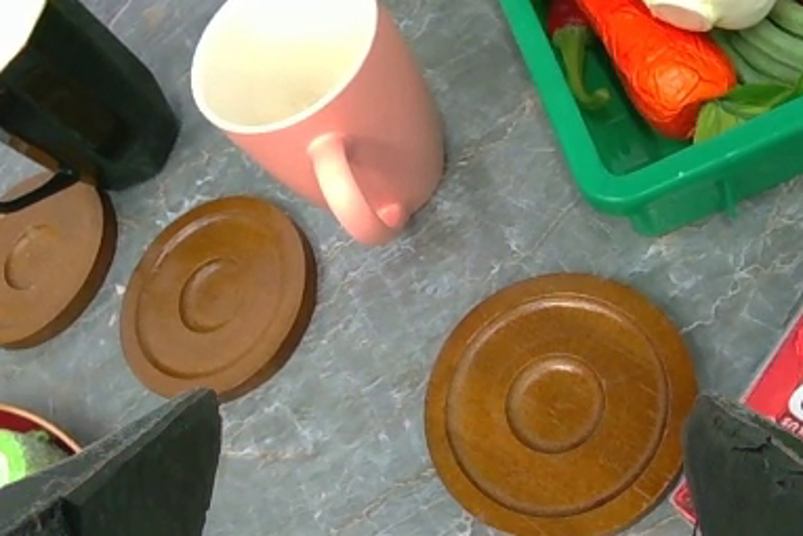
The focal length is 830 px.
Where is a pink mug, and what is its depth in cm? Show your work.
Pixel: (305, 72)
Edges: (267, 168), (394, 23)
Apparent size = √((394 - 267)² + (168 - 23)²) = 193 px
True size ≈ 7.6 cm
Distance from the camera = focal length · true size / apparent size = 830 · 7.6 / 193 = 32.7 cm
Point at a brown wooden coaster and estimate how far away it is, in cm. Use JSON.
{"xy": [562, 385], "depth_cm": 32.9}
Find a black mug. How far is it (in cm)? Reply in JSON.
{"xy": [11, 55], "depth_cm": 36.7}
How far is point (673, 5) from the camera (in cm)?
30.8
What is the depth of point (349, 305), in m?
0.39
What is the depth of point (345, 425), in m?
0.37
